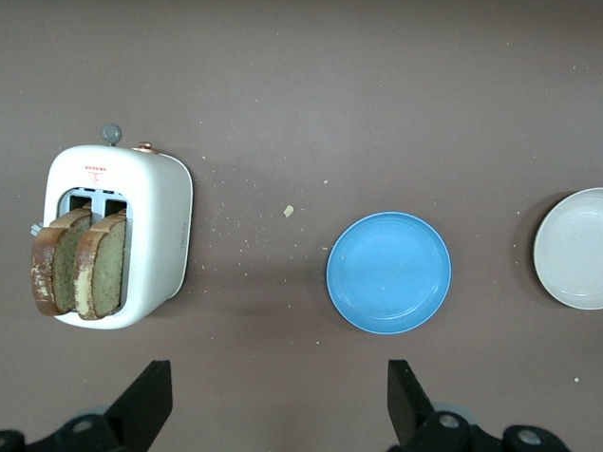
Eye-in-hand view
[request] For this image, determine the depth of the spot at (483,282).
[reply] From the viewpoint of this photo, the spot at (483,282) is 0.606 meters away.
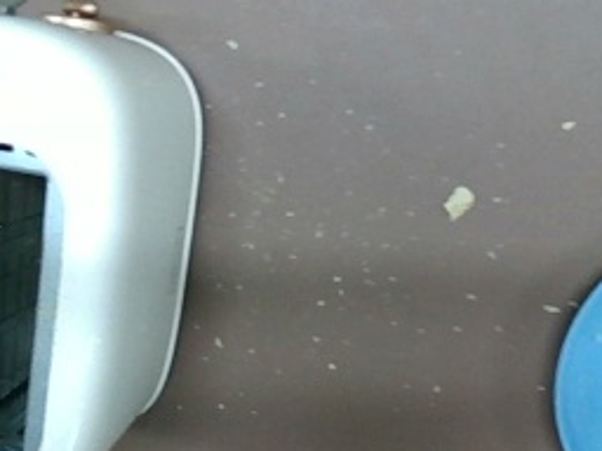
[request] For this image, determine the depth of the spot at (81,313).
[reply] From the viewpoint of this photo, the spot at (81,313) is 0.389 meters away.
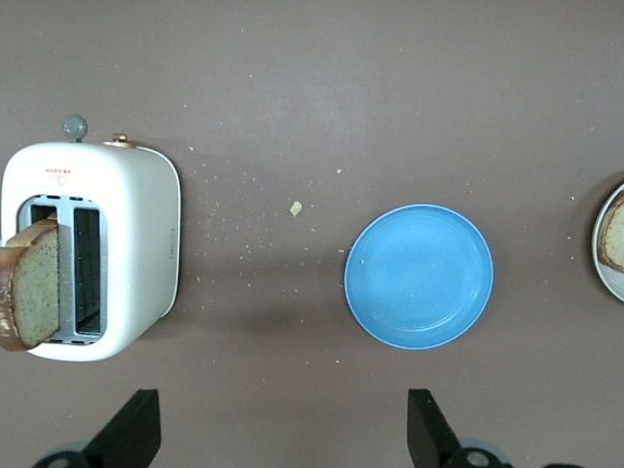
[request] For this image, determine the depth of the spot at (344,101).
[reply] From the viewpoint of this photo, the spot at (344,101) is 0.545 meters away.
